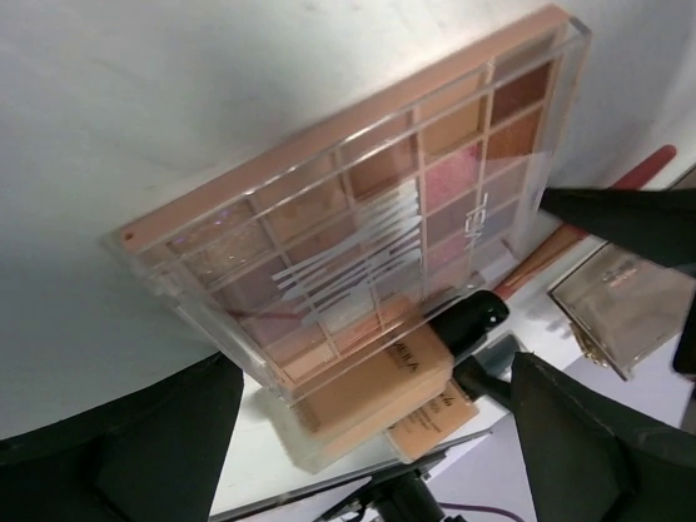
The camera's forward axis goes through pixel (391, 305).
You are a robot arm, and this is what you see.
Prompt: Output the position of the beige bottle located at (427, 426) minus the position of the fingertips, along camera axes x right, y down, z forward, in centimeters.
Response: 2.6, 5.1, 12.5

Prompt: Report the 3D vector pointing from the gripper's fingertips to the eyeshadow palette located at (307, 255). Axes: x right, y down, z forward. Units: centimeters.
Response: -1.5, -2.9, -3.0

